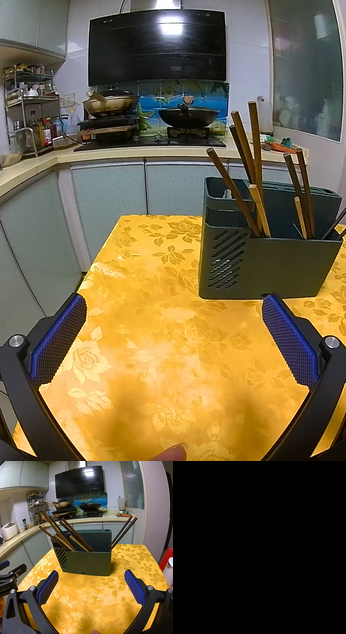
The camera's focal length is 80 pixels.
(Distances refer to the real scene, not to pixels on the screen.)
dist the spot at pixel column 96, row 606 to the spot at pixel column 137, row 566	25.0 cm
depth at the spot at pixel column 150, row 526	55.2 cm
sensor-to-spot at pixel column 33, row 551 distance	86.8 cm
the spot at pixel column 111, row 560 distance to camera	38.0 cm
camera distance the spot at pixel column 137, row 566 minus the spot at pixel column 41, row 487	-70.4 cm
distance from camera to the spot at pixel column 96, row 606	19.7 cm
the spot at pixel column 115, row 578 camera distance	28.6 cm
